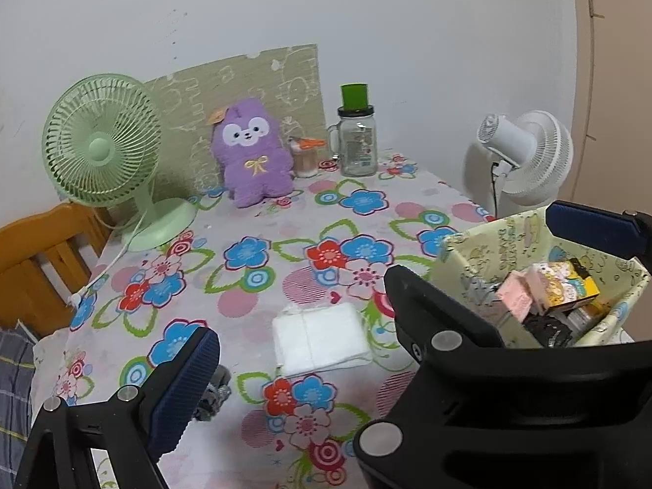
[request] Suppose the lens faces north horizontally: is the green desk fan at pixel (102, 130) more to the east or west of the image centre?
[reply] West
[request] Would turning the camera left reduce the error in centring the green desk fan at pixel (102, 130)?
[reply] Yes
